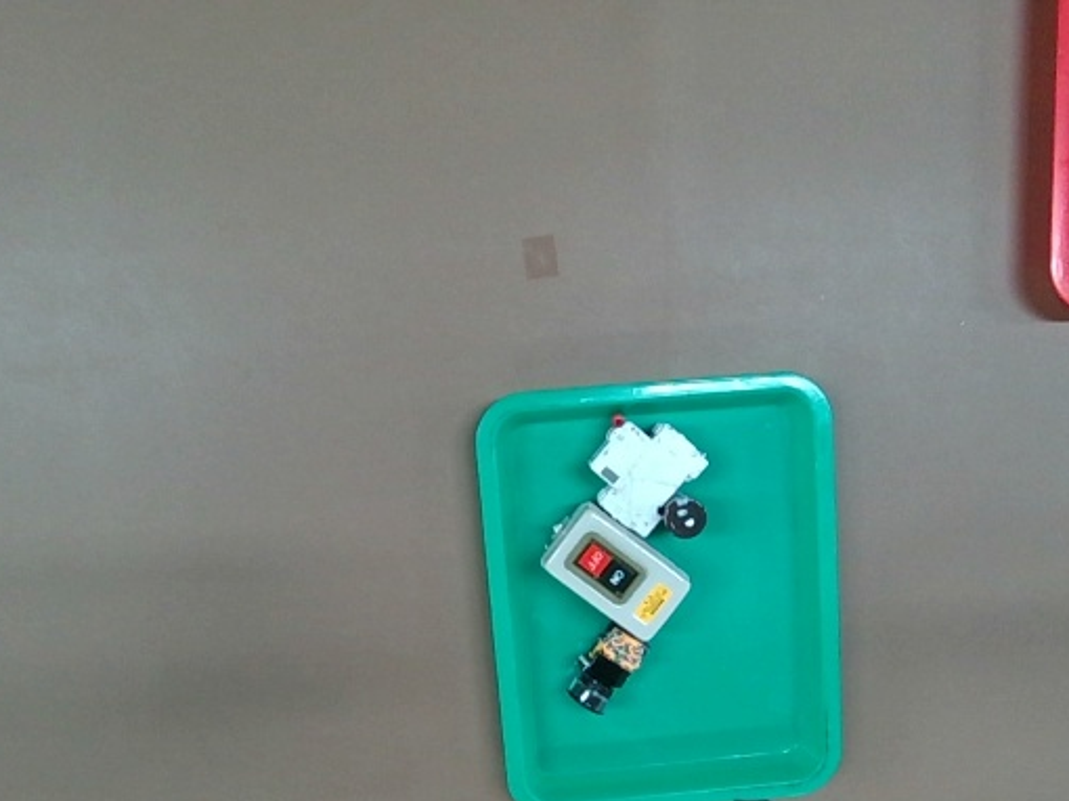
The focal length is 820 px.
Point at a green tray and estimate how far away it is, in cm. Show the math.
Location: (730, 713)
Edges: (491, 609), (838, 582)
Span in the image = √((838 - 491)² + (609 - 582)²) = 348 px
Physical span ≈ 26.7 cm
Distance = focal length × physical span / span in the image = 820 × 26.7 / 348 = 62.9 cm
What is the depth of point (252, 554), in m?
0.62
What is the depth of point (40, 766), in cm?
64.2
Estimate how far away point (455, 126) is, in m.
0.59
